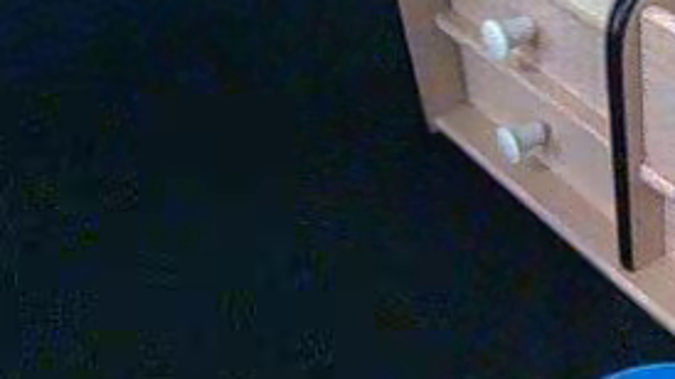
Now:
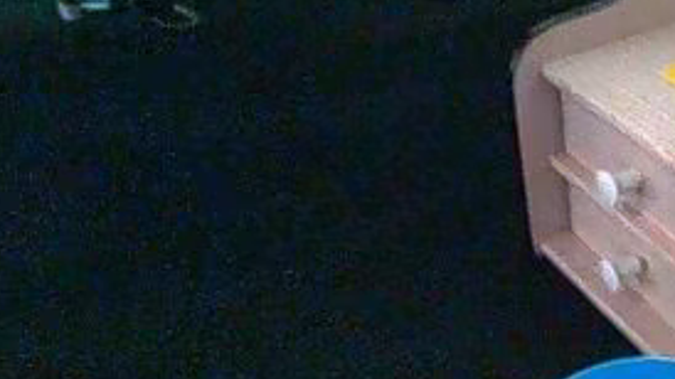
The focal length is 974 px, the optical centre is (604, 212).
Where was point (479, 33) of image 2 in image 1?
out of view
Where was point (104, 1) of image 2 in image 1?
out of view
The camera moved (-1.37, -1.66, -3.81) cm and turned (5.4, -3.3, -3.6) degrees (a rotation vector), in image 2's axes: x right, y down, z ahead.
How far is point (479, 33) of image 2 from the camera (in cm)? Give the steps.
Match in image 1: out of view, so can't triangulate
Depth by eye ≈ 57.2 cm
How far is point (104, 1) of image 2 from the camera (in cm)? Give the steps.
Match in image 1: out of view, so can't triangulate
Depth by eye ≈ 40.7 cm
